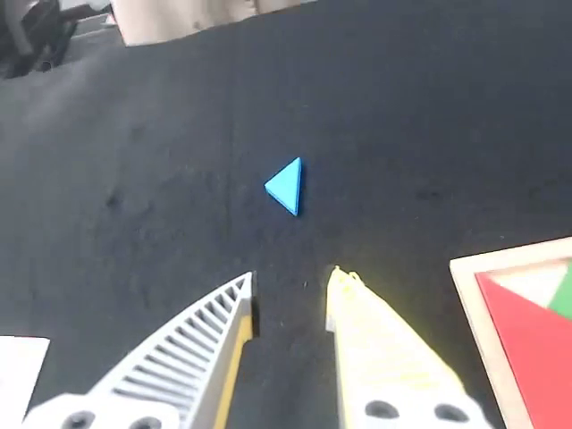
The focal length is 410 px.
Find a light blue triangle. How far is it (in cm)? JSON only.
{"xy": [288, 187], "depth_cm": 29.1}
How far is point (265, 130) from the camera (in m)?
0.328
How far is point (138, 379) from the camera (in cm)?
8.2
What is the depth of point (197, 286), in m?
0.274
